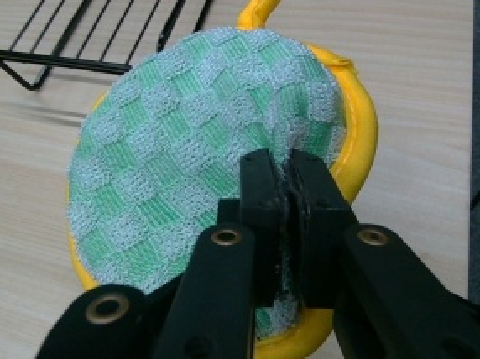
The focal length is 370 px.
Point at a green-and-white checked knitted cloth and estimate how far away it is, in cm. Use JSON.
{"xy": [230, 94], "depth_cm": 12.3}
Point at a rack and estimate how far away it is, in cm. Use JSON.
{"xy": [106, 5], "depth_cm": 29.5}
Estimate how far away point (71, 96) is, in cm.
25.9
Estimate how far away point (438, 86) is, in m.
0.218
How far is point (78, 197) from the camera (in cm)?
12.0
